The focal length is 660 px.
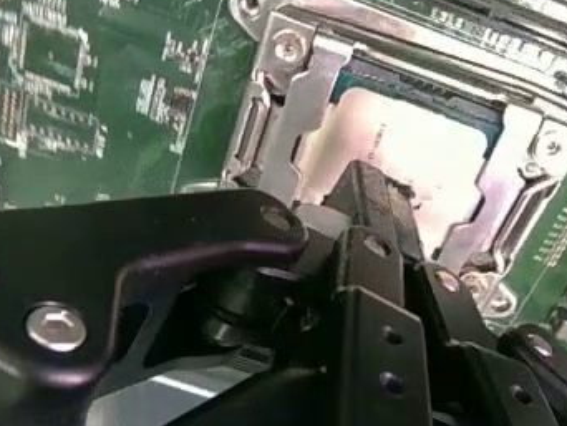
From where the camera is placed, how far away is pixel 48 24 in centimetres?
17.3

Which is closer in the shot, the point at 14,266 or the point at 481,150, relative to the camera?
the point at 14,266

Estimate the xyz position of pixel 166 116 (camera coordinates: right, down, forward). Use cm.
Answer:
(-3.1, -2.6, 18.1)

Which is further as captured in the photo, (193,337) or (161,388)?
(161,388)

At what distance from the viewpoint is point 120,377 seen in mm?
96

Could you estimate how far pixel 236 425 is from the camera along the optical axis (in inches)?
2.93

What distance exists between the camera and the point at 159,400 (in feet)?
0.69

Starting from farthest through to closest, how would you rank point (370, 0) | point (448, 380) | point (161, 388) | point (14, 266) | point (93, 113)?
point (161, 388), point (93, 113), point (370, 0), point (448, 380), point (14, 266)

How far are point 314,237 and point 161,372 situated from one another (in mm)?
36

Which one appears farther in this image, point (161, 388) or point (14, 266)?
point (161, 388)

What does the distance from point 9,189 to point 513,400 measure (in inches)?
6.37

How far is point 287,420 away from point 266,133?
10.4 centimetres

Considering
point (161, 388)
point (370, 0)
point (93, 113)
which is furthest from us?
point (161, 388)

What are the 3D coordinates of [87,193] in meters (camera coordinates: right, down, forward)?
(-0.057, -0.006, 0.196)

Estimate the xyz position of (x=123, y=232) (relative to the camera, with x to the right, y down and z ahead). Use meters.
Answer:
(-0.022, 0.003, 0.090)

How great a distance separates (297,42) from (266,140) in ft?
0.09

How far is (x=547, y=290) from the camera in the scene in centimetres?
18.9

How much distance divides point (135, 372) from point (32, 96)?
0.11 metres

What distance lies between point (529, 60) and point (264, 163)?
71mm

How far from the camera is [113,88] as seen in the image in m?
0.18

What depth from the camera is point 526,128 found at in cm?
16.0

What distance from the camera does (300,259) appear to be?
0.370 feet

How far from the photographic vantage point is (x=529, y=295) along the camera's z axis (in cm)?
19.0
